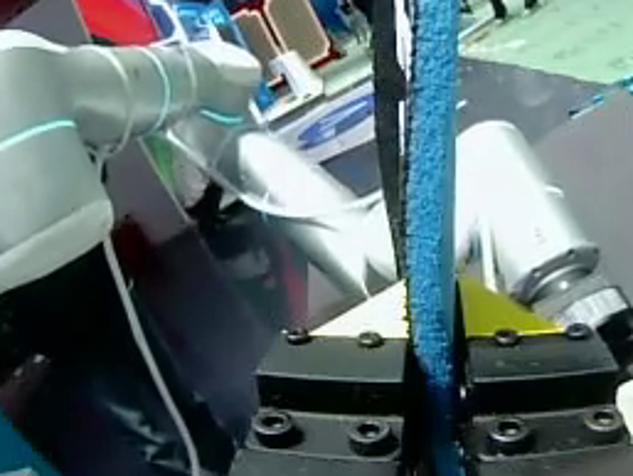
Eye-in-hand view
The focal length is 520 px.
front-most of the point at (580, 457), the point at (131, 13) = the point at (580, 457)
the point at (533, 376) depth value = 79 millimetres
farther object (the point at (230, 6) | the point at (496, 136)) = the point at (230, 6)
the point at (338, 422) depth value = 85 millimetres
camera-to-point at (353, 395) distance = 88 millimetres
